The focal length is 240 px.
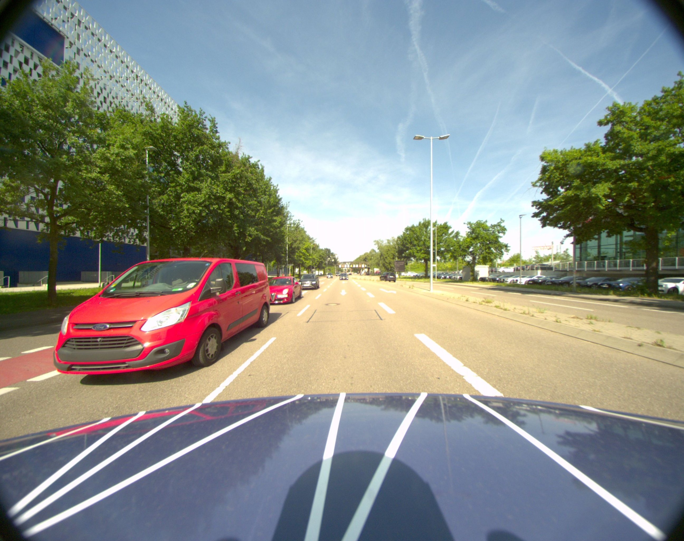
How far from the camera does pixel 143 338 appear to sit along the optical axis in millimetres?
3340

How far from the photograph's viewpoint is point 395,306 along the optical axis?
11543 mm

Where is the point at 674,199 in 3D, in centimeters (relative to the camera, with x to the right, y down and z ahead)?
(1710, -378, 1242)

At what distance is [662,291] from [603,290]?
3.24 metres

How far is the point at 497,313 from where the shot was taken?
26.0 ft

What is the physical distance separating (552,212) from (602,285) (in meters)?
8.52

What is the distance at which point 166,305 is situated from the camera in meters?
3.78

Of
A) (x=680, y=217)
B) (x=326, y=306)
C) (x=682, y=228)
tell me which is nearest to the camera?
(x=326, y=306)

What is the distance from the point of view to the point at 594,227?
55.3 feet

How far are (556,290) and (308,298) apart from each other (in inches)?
807

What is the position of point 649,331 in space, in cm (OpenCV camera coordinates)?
(825, 157, 647)

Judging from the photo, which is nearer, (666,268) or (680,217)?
(680,217)

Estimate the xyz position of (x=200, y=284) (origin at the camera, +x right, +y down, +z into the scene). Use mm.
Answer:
(-2532, 201, 4247)

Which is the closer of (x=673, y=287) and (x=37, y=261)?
(x=673, y=287)

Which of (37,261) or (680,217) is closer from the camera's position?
(680,217)

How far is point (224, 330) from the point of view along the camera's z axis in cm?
456

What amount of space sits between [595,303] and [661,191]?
6.70 metres

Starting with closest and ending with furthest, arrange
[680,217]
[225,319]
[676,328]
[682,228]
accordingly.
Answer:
[225,319], [676,328], [682,228], [680,217]

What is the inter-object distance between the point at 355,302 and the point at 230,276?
8.71m

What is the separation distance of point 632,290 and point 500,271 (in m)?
46.3

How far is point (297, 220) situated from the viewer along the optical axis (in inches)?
2049

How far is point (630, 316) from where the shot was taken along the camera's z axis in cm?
900

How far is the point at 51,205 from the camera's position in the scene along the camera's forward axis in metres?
13.8
